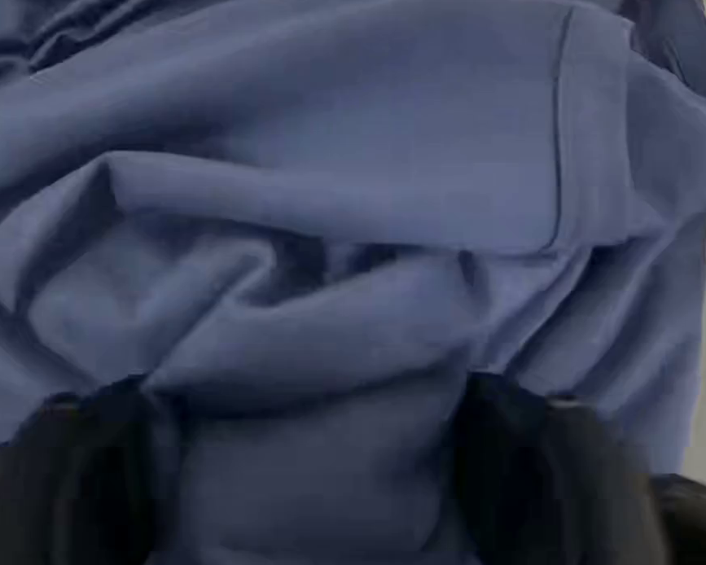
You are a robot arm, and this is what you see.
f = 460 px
Camera-to-point at x=243, y=155 range? Tell me briefly. -> 12.6 cm, roughly.
Tell me the distance from the camera to the point at x=146, y=315. Tell me briefly. -> Approximately 12.1 cm.
I'd like to know the distance between the point at x=89, y=11 and the point at x=670, y=105. Tell me briefly. -> Somewhere around 22.5 cm.
Estimate the camera's range to the point at x=73, y=194. Tell me briefly. -> The depth is 11.7 cm.
I need to know which of the point at x=406, y=190 and the point at x=89, y=11 is farther from the camera. Tell me briefly. -> the point at x=89, y=11
How far does the camera sit from the point at x=222, y=406? Tell me briefly. -> The depth is 12.2 cm.
How far into the scene is the point at x=670, y=105, counting from the camera? Tell me briefly. -> 13.0 cm from the camera.
